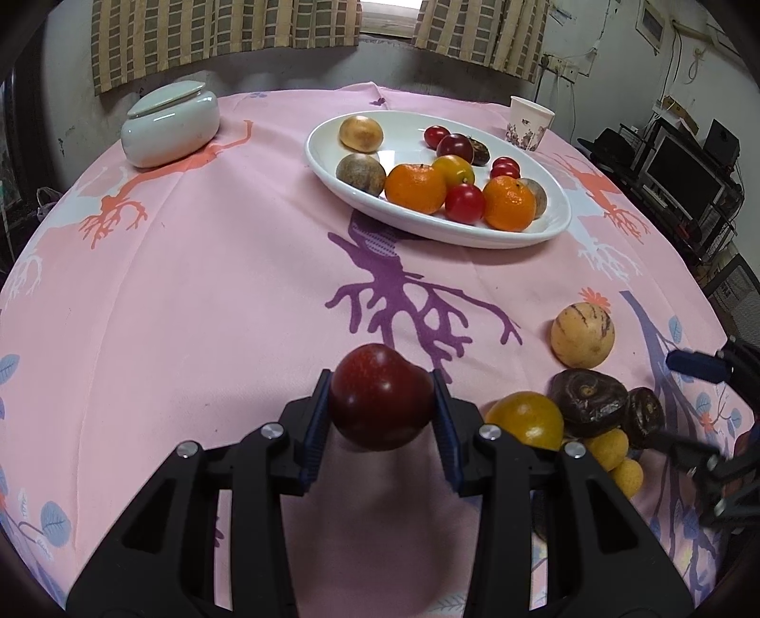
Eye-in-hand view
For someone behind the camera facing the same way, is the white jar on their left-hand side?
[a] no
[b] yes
b
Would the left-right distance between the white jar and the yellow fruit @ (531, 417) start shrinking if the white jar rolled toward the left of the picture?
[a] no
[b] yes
a
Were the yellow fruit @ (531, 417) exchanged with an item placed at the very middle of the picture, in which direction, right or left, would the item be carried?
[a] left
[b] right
b
